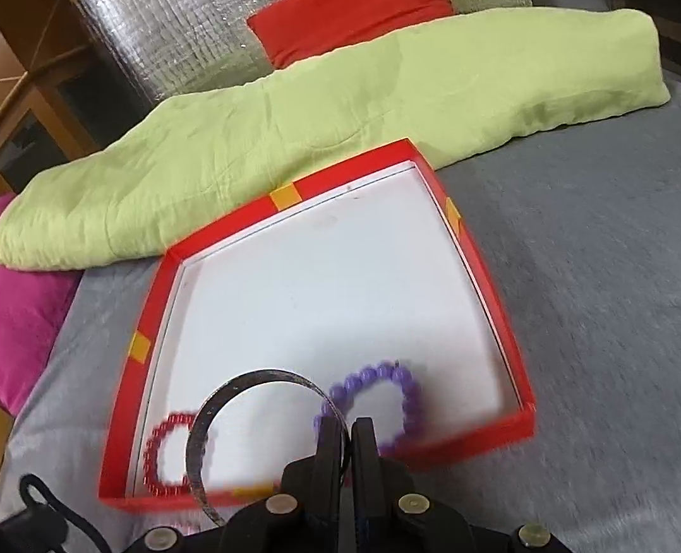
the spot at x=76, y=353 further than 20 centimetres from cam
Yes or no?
yes
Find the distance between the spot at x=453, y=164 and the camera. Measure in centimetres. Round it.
Depth: 33 centimetres.
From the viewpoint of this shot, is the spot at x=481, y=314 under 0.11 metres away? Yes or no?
no
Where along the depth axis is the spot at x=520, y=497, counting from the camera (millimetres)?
130 millimetres, roughly.
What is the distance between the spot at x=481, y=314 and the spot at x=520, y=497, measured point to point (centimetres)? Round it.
Straight line: 10 centimetres.
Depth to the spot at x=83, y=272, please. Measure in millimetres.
Its depth is about 517 millimetres.
